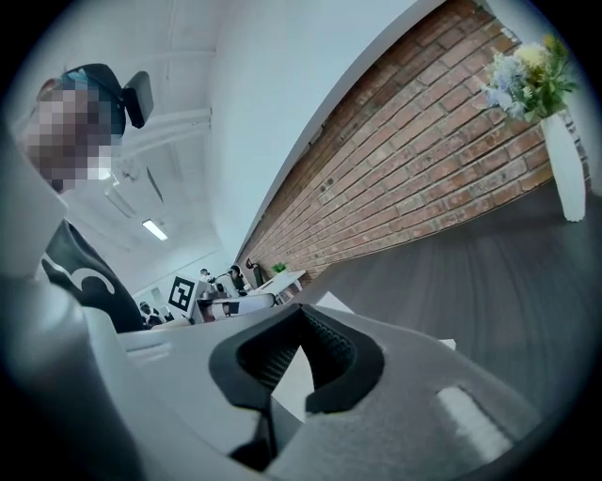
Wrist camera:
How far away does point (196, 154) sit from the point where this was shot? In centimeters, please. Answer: The estimated depth of point (196, 154) from the camera is 184.6 cm.
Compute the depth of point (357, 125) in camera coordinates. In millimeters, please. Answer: The estimated depth of point (357, 125) from the camera is 493 mm.
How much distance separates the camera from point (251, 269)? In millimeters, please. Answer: Point (251, 269) appears at a camera distance of 2556 mm.
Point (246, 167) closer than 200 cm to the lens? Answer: Yes
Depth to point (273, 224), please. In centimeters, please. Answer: Point (273, 224) appears at a camera distance of 139.2 cm.
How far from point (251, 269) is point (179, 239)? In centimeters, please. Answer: Going straight from point (179, 239) to point (251, 269) covers 314.0 cm.
